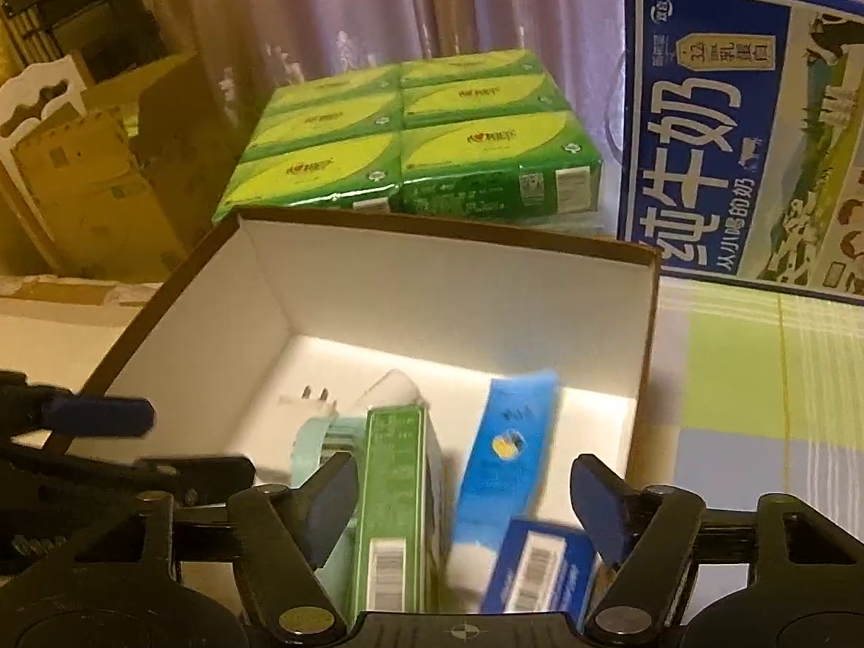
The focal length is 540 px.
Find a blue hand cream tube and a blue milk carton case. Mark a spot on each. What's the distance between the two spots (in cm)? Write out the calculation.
Blue hand cream tube: pixel (511, 442), depth ≈ 29.9 cm
Blue milk carton case: pixel (820, 136), depth ≈ 26.1 cm
Gap in the image plane ≈ 26.3 cm
Depth gap = 29.9 - 26.1 = 3.8 cm
Distance = √(gap in the image plane² + depth gap²) = √(26.3² + 3.8²) = 26.6 cm
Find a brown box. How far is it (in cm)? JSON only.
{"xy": [126, 181], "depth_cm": 81.1}
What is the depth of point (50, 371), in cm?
80.2
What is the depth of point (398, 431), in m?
0.255
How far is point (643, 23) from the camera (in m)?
0.251
